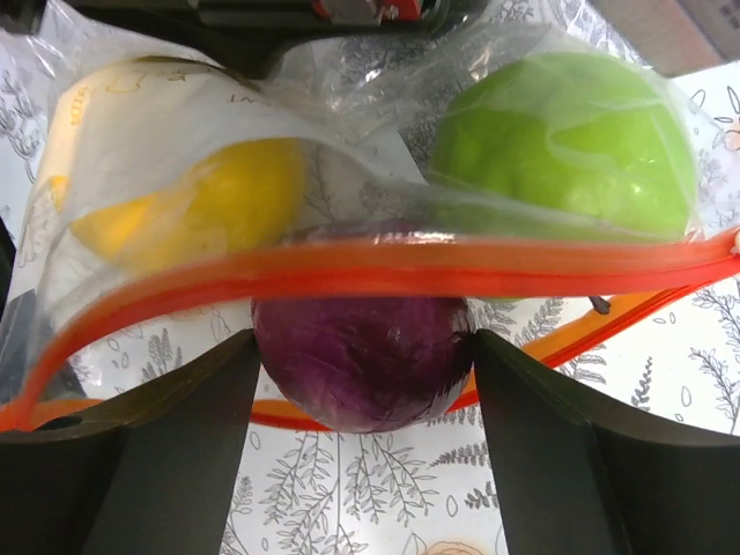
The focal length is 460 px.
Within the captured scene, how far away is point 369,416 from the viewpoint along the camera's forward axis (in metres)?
0.12

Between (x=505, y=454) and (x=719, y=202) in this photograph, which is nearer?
(x=505, y=454)

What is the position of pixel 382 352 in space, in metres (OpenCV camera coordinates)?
(0.003, 0.017, 0.114)

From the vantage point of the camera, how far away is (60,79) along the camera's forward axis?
0.19 meters

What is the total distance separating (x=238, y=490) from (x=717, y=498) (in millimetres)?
191

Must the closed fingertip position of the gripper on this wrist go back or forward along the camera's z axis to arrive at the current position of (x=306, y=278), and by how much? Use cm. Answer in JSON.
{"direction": "back", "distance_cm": 4.4}

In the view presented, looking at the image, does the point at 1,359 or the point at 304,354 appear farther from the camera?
the point at 1,359

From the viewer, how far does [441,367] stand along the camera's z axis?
119mm

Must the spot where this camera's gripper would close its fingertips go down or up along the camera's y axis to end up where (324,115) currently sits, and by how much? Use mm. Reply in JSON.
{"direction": "up", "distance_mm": 90}

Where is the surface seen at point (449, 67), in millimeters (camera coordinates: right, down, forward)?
(33, -89, 187)

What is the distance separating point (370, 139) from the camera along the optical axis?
7.48 inches

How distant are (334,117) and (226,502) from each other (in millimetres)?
148

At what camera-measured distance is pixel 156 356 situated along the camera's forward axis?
198mm

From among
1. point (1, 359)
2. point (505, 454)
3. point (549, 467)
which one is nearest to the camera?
point (549, 467)

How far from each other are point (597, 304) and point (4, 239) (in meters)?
0.26

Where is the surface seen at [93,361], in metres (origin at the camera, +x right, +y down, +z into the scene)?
(-0.123, 0.035, 0.200)

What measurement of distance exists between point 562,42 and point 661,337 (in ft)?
0.42

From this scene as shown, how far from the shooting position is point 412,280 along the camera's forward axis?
10.8cm

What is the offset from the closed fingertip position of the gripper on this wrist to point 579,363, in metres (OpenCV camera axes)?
(0.090, 0.015, 0.041)

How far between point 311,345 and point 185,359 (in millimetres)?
106

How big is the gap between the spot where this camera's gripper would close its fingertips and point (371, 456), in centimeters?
7.3

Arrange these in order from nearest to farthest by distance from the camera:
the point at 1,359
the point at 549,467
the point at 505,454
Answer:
1. the point at 549,467
2. the point at 505,454
3. the point at 1,359

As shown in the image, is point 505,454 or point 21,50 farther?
point 21,50

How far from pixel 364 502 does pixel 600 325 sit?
0.412 feet

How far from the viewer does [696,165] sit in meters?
0.18

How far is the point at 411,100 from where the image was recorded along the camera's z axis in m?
0.19

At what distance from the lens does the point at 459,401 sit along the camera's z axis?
0.622 feet
